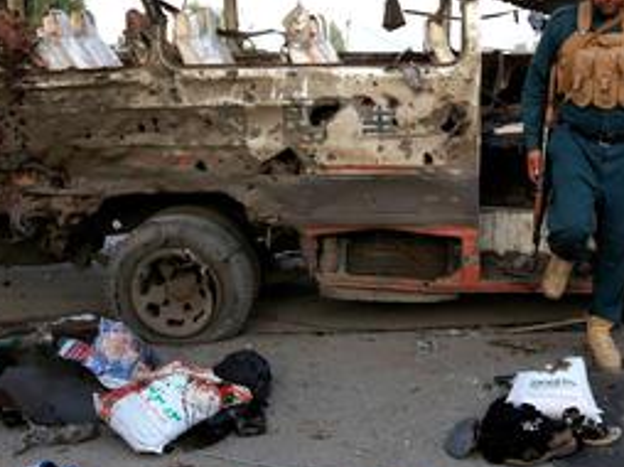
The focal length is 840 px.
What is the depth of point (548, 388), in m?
3.35
